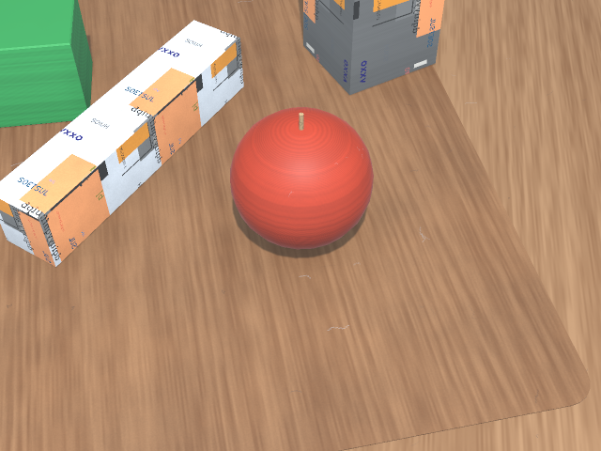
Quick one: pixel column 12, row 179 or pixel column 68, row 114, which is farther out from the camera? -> pixel column 68, row 114
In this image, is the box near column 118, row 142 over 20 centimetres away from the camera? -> Yes.
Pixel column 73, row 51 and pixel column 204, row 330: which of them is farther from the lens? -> pixel column 73, row 51
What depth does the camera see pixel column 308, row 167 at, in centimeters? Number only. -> 42.8
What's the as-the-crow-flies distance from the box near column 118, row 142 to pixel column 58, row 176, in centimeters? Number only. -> 4.0
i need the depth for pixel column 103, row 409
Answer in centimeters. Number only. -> 41.3
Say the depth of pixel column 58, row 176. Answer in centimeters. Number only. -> 46.2
